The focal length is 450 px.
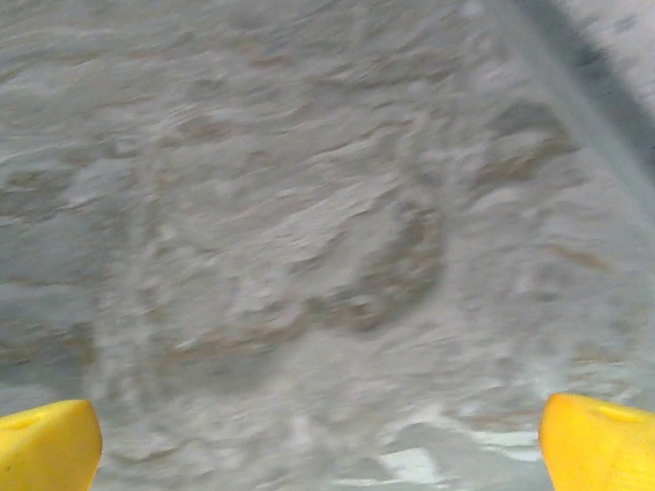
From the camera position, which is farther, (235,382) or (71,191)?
(71,191)

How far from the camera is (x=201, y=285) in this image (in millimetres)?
306

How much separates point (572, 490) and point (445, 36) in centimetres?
37.9

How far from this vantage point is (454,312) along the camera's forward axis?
0.999ft

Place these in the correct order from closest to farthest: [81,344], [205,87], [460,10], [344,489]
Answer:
[344,489] → [81,344] → [205,87] → [460,10]

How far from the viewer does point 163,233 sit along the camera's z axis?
0.318 m

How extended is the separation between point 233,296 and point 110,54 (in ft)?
0.777

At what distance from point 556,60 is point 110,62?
0.376 metres

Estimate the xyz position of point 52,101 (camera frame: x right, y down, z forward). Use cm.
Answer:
(-22.0, -11.6, 35.4)

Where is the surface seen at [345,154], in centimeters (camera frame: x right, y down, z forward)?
(1.4, -6.9, 34.4)

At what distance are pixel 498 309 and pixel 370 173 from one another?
13.1 centimetres

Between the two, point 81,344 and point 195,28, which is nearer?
point 81,344

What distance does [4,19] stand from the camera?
381 millimetres

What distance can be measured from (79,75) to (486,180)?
336 mm

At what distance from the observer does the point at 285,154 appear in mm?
342

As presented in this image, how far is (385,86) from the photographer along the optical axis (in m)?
0.366

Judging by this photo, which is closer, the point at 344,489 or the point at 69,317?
the point at 344,489

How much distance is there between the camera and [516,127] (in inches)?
14.03

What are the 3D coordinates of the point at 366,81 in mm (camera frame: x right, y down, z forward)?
(32, -133, 368)

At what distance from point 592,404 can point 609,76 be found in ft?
1.366

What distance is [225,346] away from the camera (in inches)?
11.51

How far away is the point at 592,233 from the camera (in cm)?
32.7

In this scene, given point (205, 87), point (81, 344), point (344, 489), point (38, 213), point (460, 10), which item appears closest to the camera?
point (344, 489)
